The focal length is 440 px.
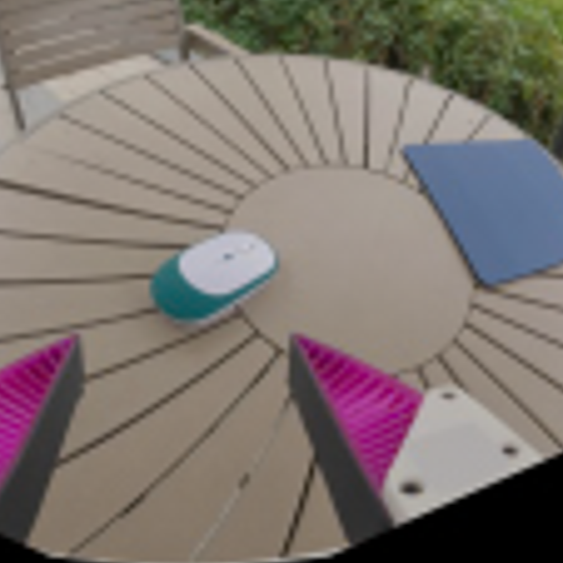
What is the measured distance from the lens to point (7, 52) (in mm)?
698

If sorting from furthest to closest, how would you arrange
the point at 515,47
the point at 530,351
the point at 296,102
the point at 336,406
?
the point at 515,47 → the point at 296,102 → the point at 530,351 → the point at 336,406

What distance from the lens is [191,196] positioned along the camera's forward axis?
0.398 metres

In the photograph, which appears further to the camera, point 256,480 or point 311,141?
point 311,141

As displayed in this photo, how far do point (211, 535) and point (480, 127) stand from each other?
0.582m

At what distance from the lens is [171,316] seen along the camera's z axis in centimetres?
30.7

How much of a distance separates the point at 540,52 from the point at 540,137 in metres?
0.304

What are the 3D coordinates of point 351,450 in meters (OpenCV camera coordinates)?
(0.018, 0.041, 0.099)

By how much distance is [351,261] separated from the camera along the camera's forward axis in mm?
377

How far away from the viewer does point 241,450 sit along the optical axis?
267 mm

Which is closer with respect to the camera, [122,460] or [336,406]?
[336,406]

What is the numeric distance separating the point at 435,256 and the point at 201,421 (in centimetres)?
25.1

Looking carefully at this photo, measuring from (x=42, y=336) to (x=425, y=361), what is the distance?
0.947 ft

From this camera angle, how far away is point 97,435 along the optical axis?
0.254 m

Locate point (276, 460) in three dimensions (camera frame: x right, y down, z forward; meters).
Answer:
(0.002, 0.117, 0.266)

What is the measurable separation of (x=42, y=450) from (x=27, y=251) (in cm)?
28.7

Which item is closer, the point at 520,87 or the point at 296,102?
the point at 296,102

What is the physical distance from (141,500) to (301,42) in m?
2.047

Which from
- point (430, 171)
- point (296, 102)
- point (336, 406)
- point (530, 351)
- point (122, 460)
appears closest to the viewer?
point (336, 406)

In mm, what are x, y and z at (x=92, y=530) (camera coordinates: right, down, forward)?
(-100, 161, 215)

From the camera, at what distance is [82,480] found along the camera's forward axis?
23.4 centimetres

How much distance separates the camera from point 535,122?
1.317 meters

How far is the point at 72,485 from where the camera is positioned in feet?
0.755
